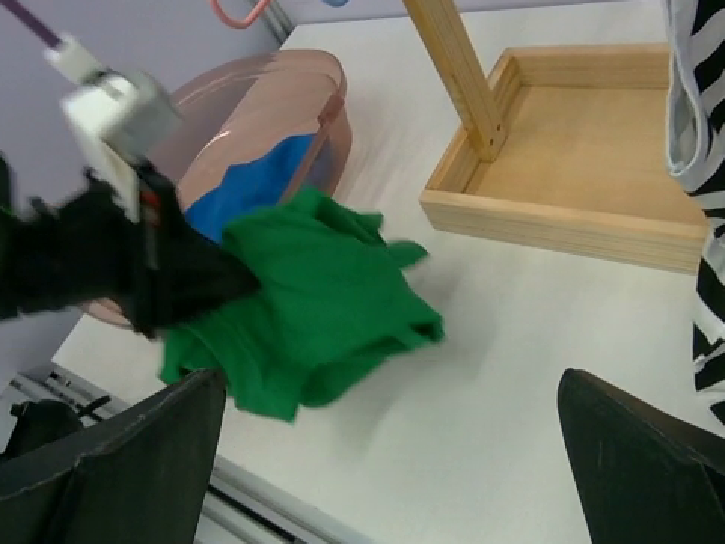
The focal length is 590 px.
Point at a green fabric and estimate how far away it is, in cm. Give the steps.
Pixel: (335, 308)
Endpoints: (273, 416), (352, 213)
Span in pixels = sqrt((352 - 273)^2 + (416 - 213)^2) = 218 px
Actual span ≈ 16.3 cm
Distance = focal length * actual span / span in pixels = 590 * 16.3 / 218 = 44.1 cm
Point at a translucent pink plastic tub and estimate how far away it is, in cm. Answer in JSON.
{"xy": [241, 107], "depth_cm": 86.9}
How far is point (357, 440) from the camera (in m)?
0.561
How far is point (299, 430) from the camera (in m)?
0.596
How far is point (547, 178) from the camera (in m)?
0.629
